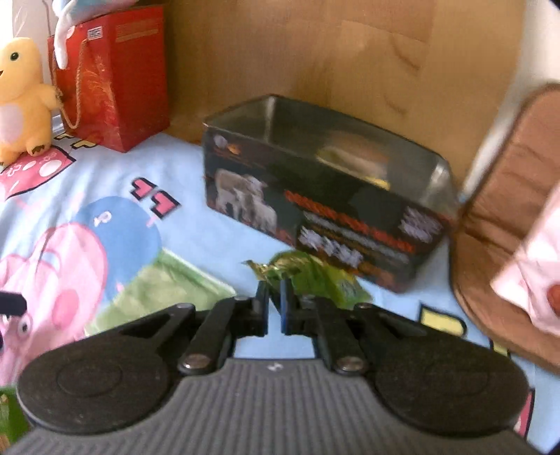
Between the point at (184, 294) and the point at (419, 303), the greater distance from the camera belongs to the point at (419, 303).
Between the point at (456, 78) and the point at (408, 202), the greater distance from the camera belongs to the point at (456, 78).
Along the camera's viewing axis, the point at (428, 50) is 16.0 cm out.
The distance separating the point at (106, 260) and the point at (419, 303) is roughly 24.3 cm.
From the lens, the point at (106, 260) is about 17.0 cm away.
